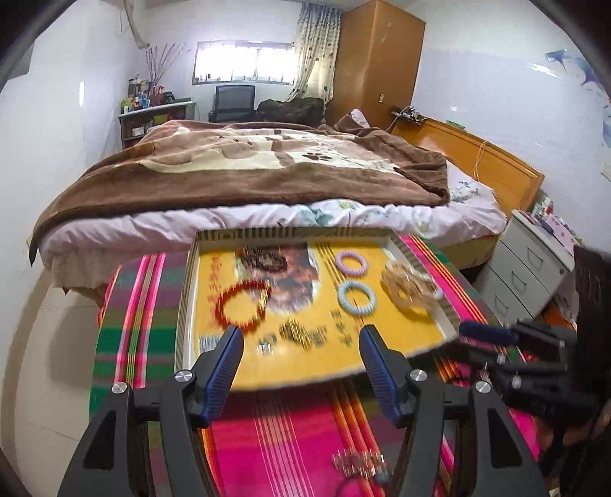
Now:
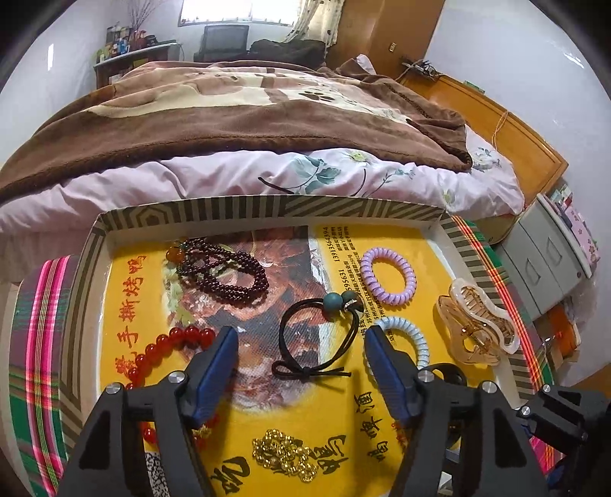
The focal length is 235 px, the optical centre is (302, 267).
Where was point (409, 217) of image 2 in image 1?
[369, 235]
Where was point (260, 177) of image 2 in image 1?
[278, 222]
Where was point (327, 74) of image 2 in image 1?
[326, 131]
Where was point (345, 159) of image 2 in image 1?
[335, 207]
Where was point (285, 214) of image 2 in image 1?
[295, 235]
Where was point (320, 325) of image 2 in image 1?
[313, 282]
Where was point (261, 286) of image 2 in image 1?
[284, 266]
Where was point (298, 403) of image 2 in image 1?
[301, 310]
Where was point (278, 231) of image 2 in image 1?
[291, 245]
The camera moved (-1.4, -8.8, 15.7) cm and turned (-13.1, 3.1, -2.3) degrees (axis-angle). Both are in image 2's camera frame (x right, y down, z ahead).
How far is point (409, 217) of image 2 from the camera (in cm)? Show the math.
Match in image 1: (369, 235)
Lens distortion: too large to triangulate
Estimated depth ≈ 21.6 cm
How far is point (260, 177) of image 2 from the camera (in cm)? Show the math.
Match in image 1: (278, 222)
Lens distortion: too large to triangulate
Estimated depth ≈ 32.7 cm
